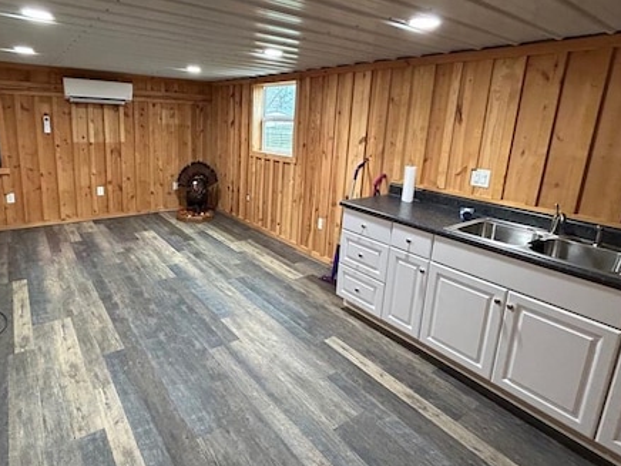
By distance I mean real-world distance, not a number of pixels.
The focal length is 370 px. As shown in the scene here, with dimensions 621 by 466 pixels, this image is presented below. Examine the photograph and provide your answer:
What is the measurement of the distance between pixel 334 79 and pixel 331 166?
0.91 meters

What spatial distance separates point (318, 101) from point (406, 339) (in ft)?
8.43

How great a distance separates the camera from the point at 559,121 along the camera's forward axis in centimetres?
253

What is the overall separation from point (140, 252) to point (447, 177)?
10.5 feet

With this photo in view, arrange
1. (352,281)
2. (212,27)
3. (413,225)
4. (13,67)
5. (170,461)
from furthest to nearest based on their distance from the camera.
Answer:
(13,67)
(352,281)
(413,225)
(212,27)
(170,461)

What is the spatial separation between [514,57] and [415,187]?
1.15 meters

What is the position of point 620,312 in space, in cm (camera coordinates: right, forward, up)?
(137, 193, -34)

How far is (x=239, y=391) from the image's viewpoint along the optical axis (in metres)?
2.22

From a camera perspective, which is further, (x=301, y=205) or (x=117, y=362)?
(x=301, y=205)

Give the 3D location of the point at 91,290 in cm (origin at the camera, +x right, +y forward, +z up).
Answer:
(-195, 311, -50)

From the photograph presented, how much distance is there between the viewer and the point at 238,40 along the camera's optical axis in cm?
250

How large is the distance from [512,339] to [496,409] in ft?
1.38

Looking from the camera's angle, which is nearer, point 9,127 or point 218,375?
point 218,375

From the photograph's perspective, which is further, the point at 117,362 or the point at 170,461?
the point at 117,362

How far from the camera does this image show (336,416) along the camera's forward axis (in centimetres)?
214

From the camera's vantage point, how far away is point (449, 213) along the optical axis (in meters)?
2.99

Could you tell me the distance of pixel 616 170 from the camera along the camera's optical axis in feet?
7.85

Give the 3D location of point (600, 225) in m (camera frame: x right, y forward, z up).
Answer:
(1.69, 2.46, 0.06)

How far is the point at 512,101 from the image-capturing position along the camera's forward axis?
270 cm

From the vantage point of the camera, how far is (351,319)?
3143mm

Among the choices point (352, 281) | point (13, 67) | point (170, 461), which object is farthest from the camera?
point (13, 67)

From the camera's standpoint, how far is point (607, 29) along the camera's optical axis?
215cm

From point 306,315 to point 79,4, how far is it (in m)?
2.59
